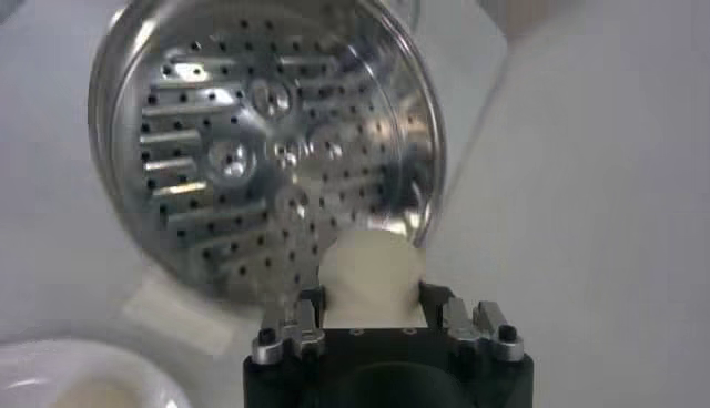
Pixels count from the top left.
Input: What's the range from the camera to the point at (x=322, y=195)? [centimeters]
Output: 37.8 centimeters.
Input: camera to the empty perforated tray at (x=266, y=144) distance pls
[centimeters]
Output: 35.4 centimeters.
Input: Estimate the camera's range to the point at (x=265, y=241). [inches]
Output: 13.7 inches.
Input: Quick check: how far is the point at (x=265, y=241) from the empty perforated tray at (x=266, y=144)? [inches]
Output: 3.7 inches.
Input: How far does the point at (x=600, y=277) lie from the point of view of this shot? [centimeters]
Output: 38.9 centimeters.
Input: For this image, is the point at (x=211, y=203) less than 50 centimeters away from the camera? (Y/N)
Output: Y.
